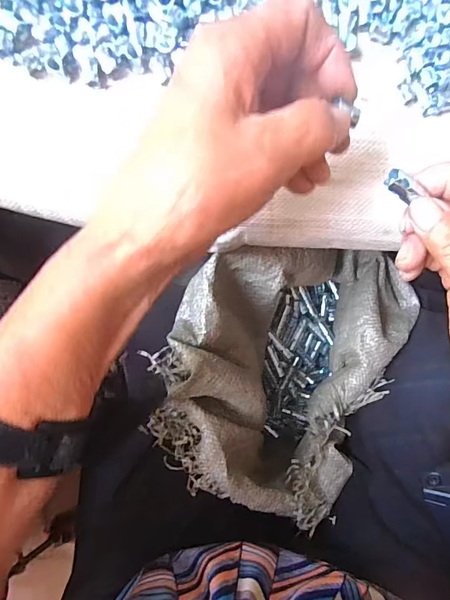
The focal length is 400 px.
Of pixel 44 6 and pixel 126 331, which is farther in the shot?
pixel 44 6

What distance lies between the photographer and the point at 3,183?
11.95 inches

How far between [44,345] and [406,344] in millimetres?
316

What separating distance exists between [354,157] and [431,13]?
0.319 feet

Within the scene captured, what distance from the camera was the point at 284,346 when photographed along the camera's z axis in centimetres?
46.6

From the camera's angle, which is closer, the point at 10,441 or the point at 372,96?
the point at 10,441

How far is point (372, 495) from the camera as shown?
1.114 feet

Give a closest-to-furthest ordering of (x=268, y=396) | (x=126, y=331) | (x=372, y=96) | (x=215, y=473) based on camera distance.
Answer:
(x=126, y=331), (x=372, y=96), (x=215, y=473), (x=268, y=396)

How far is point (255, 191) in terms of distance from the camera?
176mm

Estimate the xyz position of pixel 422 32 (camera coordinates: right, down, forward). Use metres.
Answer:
(0.128, -0.165, 0.274)

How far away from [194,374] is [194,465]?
80 millimetres

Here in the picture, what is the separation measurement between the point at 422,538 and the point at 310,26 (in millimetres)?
363

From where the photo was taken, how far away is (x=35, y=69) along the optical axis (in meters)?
0.29

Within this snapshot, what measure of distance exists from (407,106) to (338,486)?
12.51 inches

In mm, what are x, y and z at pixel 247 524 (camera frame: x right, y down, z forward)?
(21, 215, 352)

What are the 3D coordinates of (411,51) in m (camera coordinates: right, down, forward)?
(0.121, -0.153, 0.273)

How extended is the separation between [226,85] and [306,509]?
33.2 cm

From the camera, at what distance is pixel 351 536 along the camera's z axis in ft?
1.09

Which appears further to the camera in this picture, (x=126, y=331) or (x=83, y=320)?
(x=126, y=331)

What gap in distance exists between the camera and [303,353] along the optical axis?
469 millimetres

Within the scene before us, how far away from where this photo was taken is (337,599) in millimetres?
263

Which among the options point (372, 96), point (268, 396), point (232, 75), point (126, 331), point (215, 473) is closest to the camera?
point (232, 75)

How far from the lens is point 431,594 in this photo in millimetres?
281
